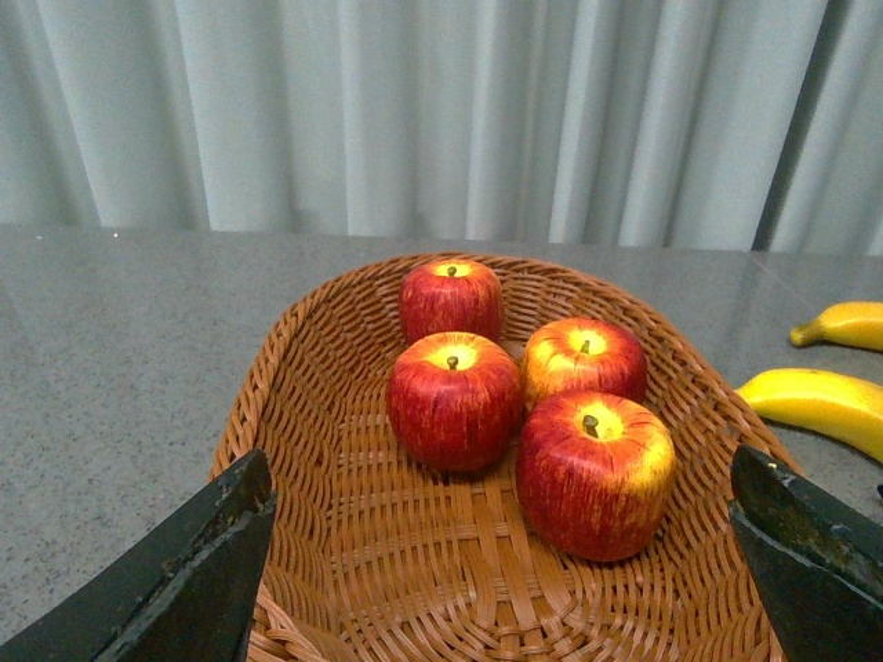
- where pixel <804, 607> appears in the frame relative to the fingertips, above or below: below
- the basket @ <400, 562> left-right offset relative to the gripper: left by 2.7cm
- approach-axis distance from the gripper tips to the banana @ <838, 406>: 19.2cm
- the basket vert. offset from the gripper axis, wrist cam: down by 13.7cm
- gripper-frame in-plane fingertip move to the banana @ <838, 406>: right by 23.5cm and down by 13.3cm
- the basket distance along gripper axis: 8.4cm
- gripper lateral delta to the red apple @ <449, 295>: left by 0.4cm
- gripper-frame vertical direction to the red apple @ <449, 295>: down
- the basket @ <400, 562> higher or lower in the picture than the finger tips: lower
